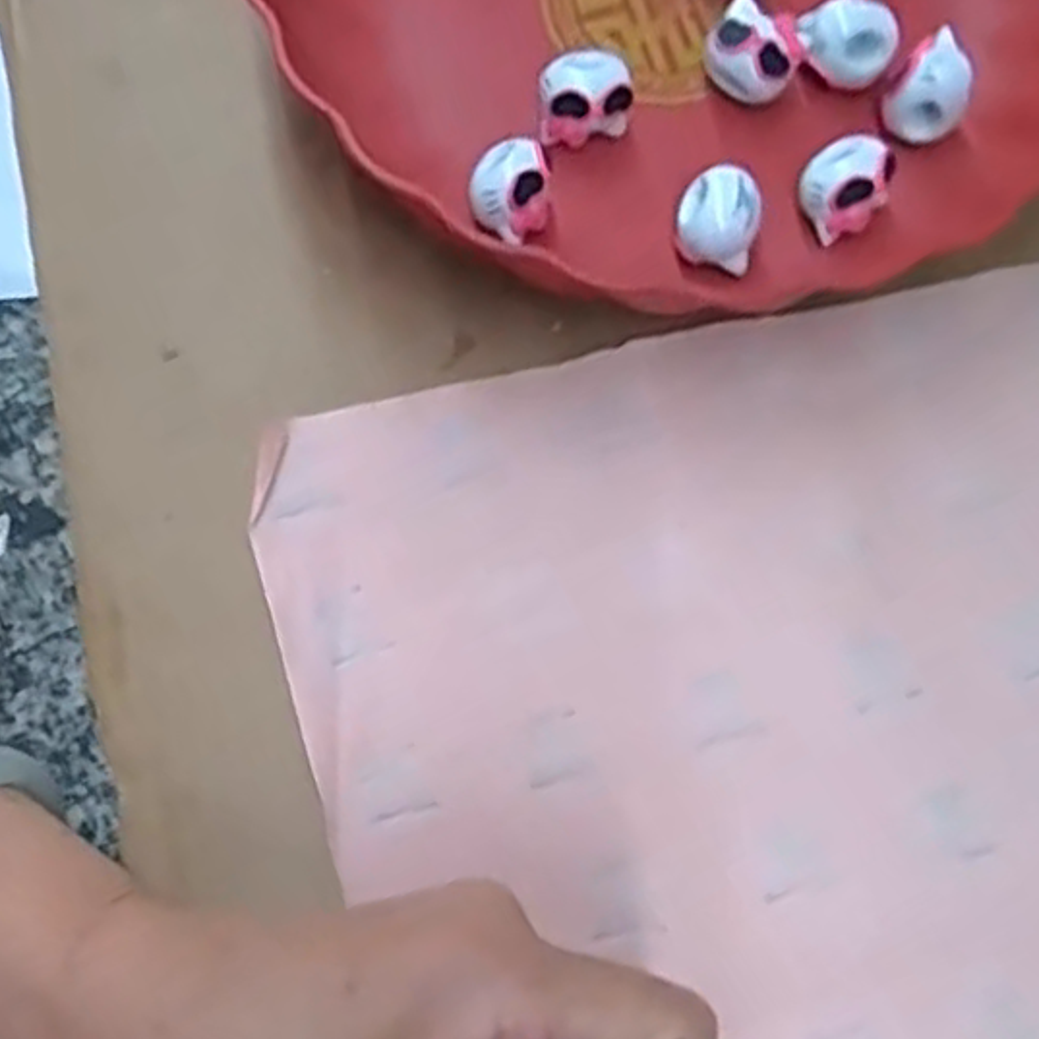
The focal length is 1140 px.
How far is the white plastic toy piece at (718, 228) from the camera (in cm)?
31.7
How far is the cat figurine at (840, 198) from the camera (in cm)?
31.8
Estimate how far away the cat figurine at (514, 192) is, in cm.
31.6
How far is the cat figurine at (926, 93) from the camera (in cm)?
32.0
